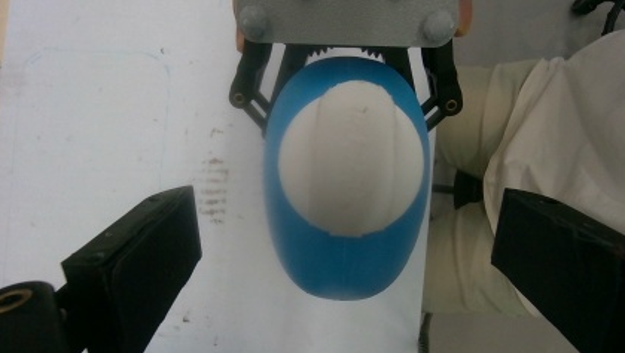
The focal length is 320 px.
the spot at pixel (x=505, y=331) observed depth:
0.959 m
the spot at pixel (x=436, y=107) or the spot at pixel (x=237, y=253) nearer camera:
the spot at pixel (x=436, y=107)
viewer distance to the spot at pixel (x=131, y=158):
0.363 m
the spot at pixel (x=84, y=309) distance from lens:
0.070 m
